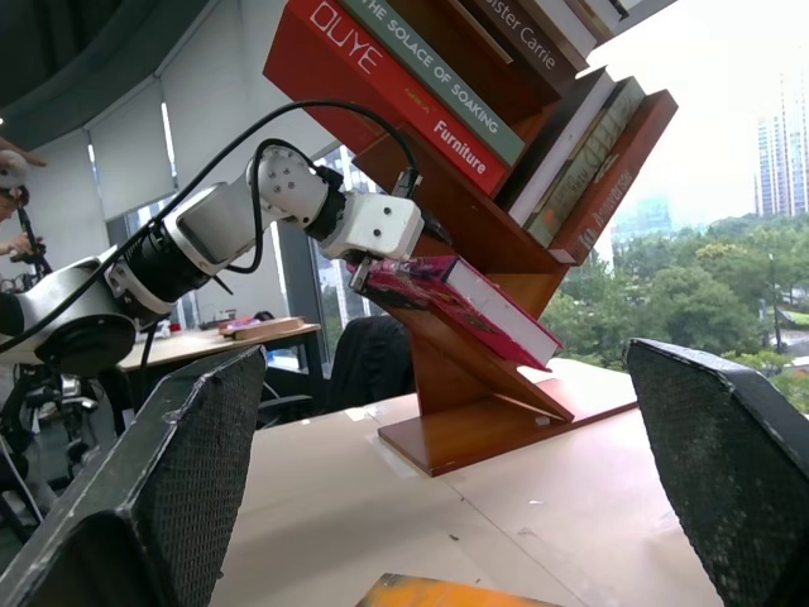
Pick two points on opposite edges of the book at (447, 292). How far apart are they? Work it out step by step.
Actual size: about 18.7 cm
Edge pixels: (372, 260), (559, 341)
Apparent size = sqrt((559 - 372)^2 + (341 - 260)^2) = 204 px
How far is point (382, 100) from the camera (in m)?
0.43
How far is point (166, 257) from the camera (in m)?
0.38
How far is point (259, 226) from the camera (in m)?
0.39
